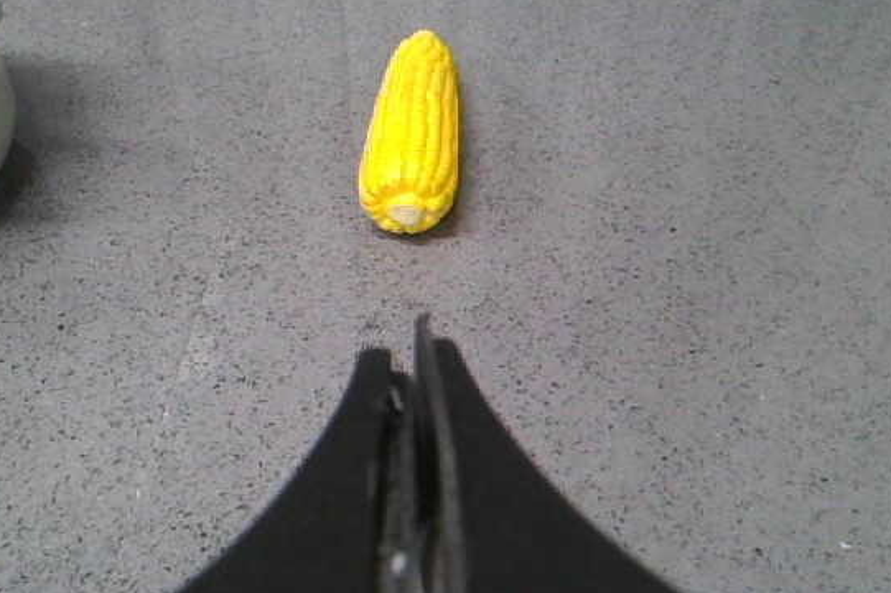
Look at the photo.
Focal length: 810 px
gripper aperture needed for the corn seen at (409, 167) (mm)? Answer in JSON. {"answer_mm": 49}
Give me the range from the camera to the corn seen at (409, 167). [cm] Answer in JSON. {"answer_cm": 40.4}
